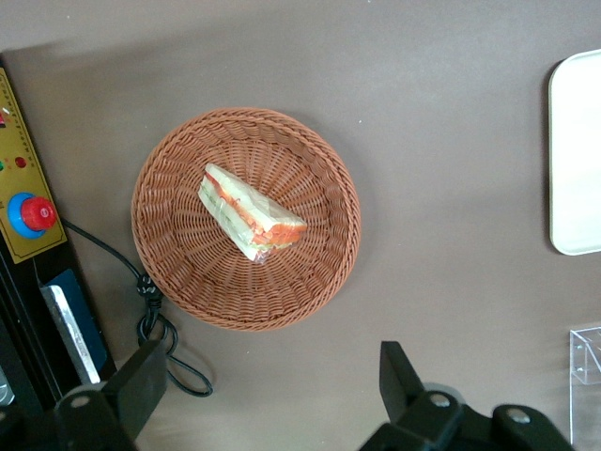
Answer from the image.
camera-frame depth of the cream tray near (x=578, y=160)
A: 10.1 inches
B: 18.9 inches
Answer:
B: 18.9 inches
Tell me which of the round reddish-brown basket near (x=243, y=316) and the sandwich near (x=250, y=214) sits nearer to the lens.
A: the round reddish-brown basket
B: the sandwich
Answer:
B: the sandwich
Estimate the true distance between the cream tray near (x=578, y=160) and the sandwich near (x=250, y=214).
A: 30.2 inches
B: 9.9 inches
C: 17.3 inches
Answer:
C: 17.3 inches
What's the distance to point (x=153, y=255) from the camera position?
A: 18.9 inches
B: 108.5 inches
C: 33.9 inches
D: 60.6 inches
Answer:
A: 18.9 inches
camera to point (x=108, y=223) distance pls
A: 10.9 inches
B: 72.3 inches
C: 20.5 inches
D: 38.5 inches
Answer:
C: 20.5 inches
